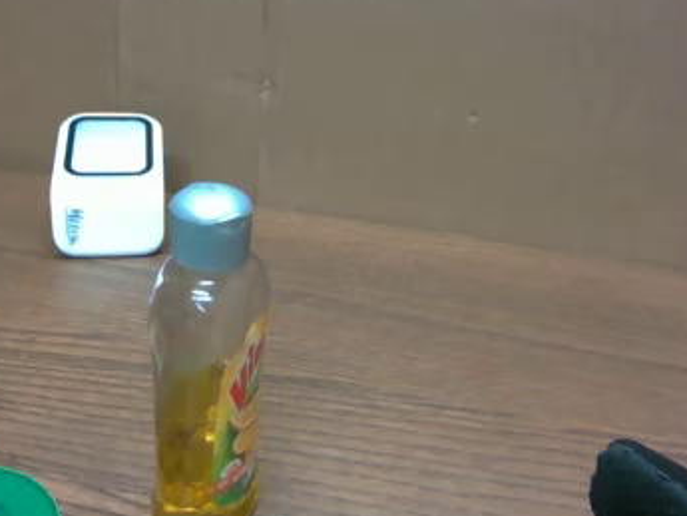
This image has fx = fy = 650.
Operator: Were both items moved onto the same ray from the camera without changing their distances, which would be the occluder, the white barcode scanner or the bottle seen at (208, 303)?
Robot: the bottle
Operator: Would a gripper entering from the left border of the photo reach the white barcode scanner sooner than one entering from the right border?
Robot: yes
Operator: If the camera's near clipping plane were pushed steadily outward, which of the white barcode scanner or the bottle seen at (208, 303) would get clipped first?
Robot: the bottle
Operator: Which way should the white barcode scanner slide to get farther from the centre of the photo, left or right?
Robot: left
